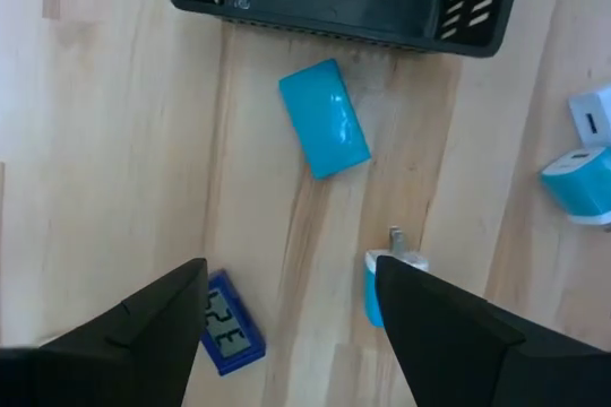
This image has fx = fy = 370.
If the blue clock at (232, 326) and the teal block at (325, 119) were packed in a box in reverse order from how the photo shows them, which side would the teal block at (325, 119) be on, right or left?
left

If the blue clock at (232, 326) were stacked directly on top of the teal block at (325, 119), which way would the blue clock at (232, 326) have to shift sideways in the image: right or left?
right

